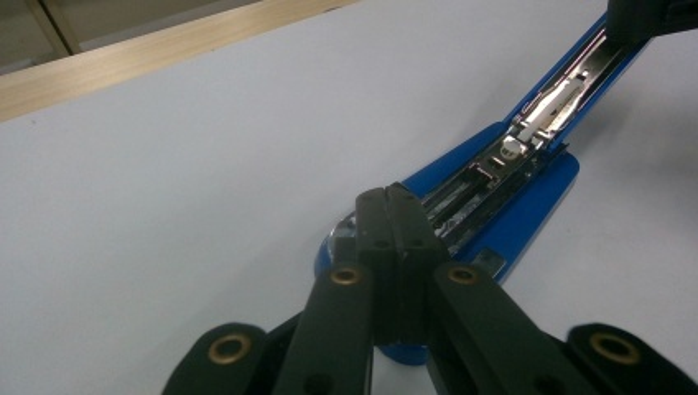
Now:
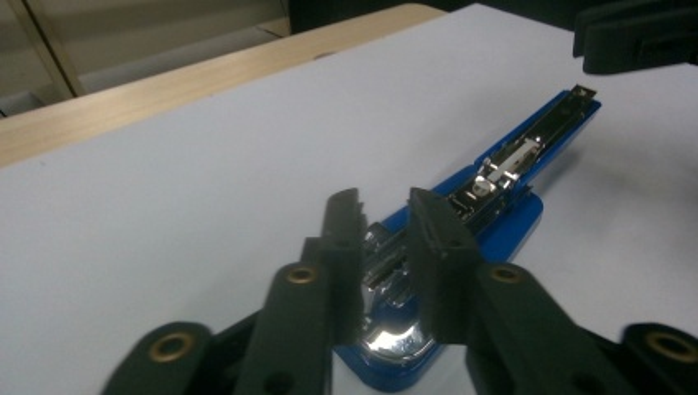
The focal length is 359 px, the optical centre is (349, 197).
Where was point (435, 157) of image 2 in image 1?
[457, 114]
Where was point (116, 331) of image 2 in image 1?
[114, 298]
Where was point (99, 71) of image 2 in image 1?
[100, 38]
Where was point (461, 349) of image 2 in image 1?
hidden
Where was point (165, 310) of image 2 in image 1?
[167, 276]
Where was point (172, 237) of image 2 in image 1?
[173, 199]
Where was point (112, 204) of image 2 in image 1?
[109, 165]
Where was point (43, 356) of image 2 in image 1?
[38, 323]
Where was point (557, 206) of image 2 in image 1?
[592, 167]
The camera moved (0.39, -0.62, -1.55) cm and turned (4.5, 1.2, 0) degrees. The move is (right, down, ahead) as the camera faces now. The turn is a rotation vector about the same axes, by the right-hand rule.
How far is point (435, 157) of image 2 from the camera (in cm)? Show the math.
Same point in image 1: (457, 114)
Lens distortion: small
Without the rotation = (457, 114) rotated by (-4.5, -1.2, 0) degrees = (447, 144)
Shift in y = 144 - 157 = -13 px
Pixels from centre = 144 - 197 = -53 px
Depth = (focal length * move down - pixels from centre * move ahead) / shift = (359 * (-0.62) - (-53) * (-1.55)) / (-13) = (-222.58 - 82.15) / (-13) = -304.73 / (-13) = 23.4 cm
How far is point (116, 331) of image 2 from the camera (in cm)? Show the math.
Same point in image 1: (114, 298)
Lens distortion: small
Without the rotation = (114, 298) rotated by (-4.5, -1.2, 0) degrees = (97, 331)
Shift in x = 97 - 116 = -19 px
Pixels from centre = 97 - 349 = -252 px
Depth = (focal length * move right - pixels from centre * move ahead) / shift = (359 * 0.39 - (-252) * (-1.55)) / (-19) = (140.01 - 390.6) / (-19) = -250.59 / (-19) = 13.2 cm
